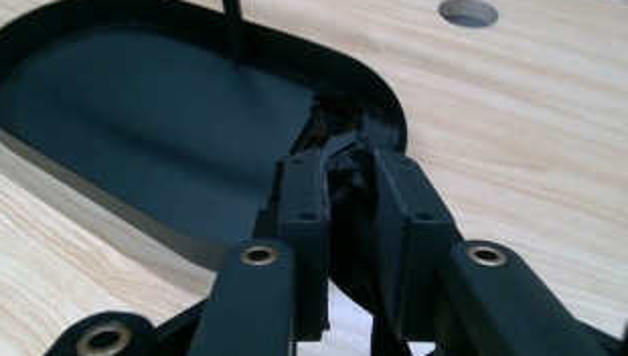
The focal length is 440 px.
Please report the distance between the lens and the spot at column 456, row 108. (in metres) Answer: Roughly 0.291 metres from the viewpoint.
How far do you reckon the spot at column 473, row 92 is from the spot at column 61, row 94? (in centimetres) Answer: approx 28.3 centimetres
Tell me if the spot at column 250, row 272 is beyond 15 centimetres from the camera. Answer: No.
